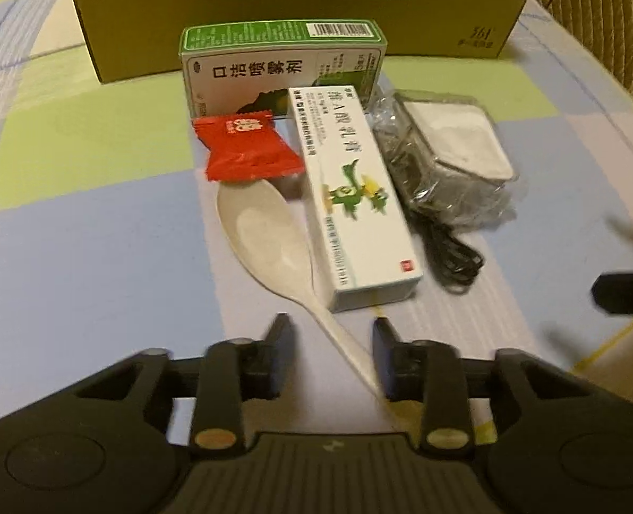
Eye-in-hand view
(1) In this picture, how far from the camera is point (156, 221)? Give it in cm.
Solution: 19.5 cm
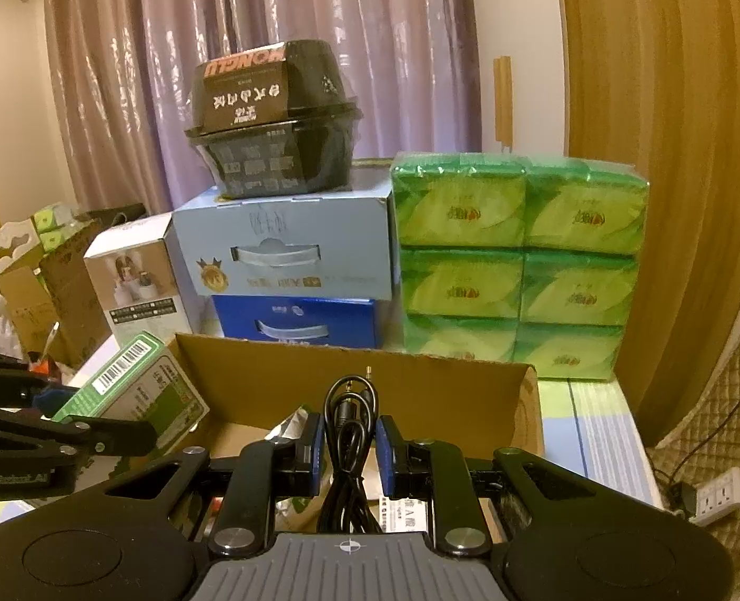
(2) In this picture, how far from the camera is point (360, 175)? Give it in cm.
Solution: 47.3 cm
